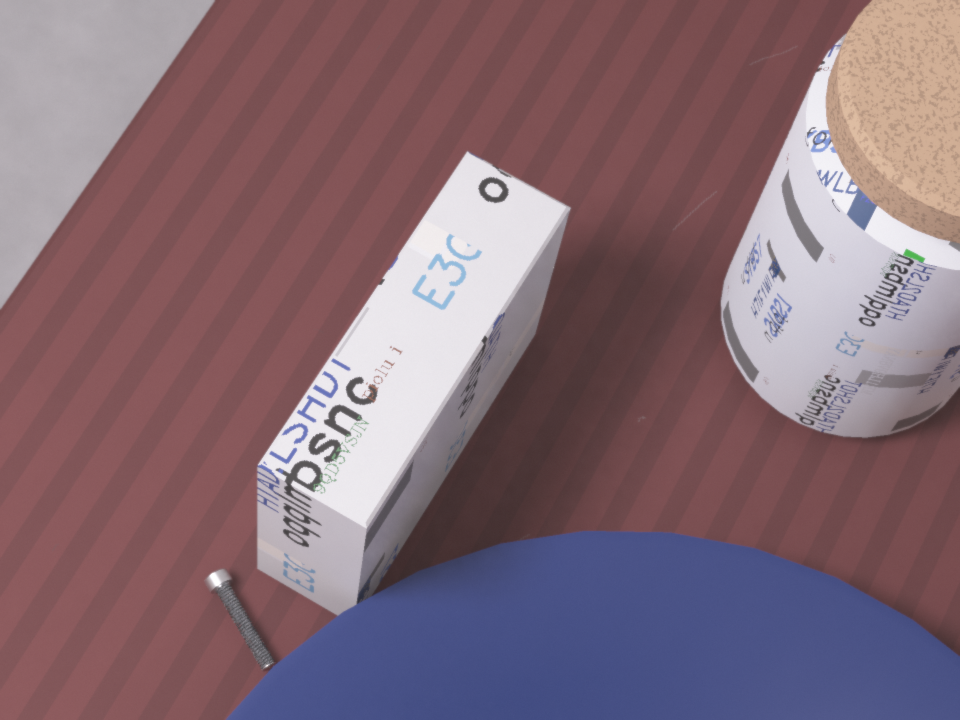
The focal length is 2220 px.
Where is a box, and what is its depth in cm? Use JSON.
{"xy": [407, 386], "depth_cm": 48.7}
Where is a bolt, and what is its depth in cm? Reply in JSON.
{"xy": [239, 616], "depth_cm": 53.4}
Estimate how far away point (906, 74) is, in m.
0.471
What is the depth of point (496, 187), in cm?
50.9
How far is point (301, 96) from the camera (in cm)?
59.7
